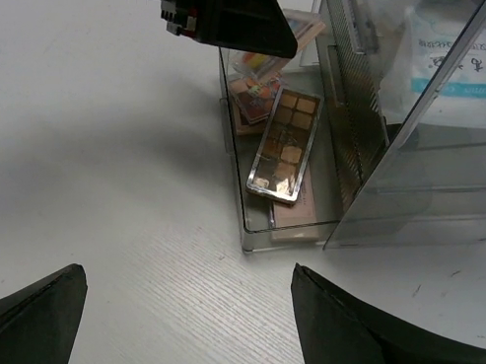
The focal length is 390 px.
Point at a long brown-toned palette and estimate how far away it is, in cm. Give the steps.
Position in the image: (279, 166)
Edges: (262, 138), (309, 151)
Apparent span = sqrt((309 - 262)^2 + (151 - 138)^2) = 49 px
Physical span: about 5.0 cm
Distance = focal length * physical span / apparent span = 390 * 5.0 / 49 = 39.8 cm
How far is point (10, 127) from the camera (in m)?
0.463
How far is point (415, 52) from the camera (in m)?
0.275
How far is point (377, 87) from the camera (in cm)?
26.4
